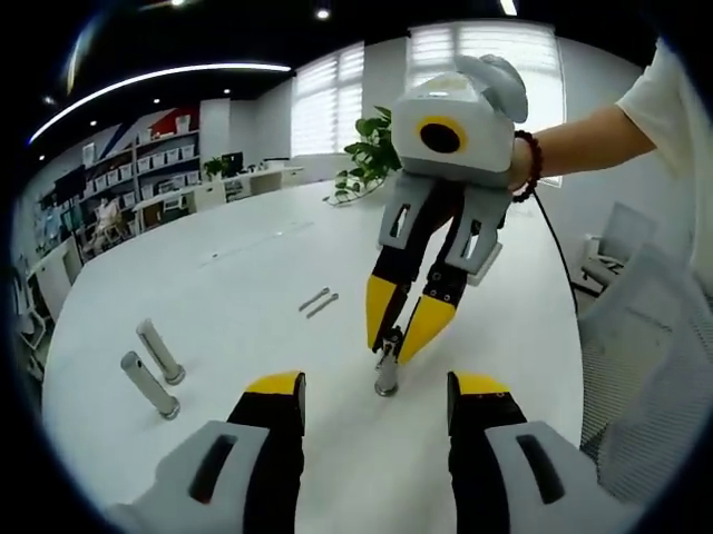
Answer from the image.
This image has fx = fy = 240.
(1) Judging from the image, how far is the surface at (313, 158) from the surface at (319, 448)?
Solution: 384.6 centimeters
(2) Give me the range from the camera to the surface at (489, 288).
Solution: 30.9 centimeters
(3) Next: the surface at (433, 105) or the surface at (319, 448), which is closer to the camera?
Solution: the surface at (433, 105)
(4) Say whether the surface at (313, 158) sits closer to the lens than the surface at (367, 159) does. Yes or no?
Solution: no
